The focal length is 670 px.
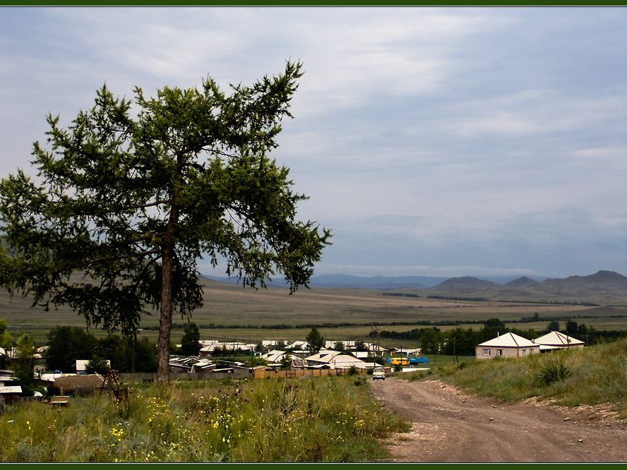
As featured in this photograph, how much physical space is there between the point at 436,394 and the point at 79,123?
17681 mm

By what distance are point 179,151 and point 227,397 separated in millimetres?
7802

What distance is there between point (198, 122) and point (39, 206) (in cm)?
513

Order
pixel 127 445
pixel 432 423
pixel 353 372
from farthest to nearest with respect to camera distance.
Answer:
pixel 353 372 → pixel 432 423 → pixel 127 445

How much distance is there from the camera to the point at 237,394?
1556 cm

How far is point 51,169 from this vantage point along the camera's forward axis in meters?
19.1

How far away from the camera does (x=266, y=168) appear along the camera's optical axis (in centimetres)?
1826

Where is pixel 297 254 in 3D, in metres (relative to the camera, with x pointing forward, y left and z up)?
(19.14, 0.45, -0.55)

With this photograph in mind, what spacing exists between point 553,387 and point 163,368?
11569 millimetres

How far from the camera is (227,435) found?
12558mm

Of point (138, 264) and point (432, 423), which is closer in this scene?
point (432, 423)

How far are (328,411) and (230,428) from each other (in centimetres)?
299

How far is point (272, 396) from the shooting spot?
14775 mm

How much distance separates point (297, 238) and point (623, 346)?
12839 mm

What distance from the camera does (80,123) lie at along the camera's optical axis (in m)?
19.7

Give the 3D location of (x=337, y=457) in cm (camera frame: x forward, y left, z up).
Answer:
(1186, -41, -391)

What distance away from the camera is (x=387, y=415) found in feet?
55.1

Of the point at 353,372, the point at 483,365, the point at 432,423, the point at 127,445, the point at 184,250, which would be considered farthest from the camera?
the point at 353,372

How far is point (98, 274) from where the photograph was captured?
19789mm

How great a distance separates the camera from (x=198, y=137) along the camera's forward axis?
1974 cm

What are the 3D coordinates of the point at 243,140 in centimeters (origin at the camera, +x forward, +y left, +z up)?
(2009, 210, 281)

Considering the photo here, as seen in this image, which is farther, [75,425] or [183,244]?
[183,244]

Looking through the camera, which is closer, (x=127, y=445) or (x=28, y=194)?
(x=127, y=445)
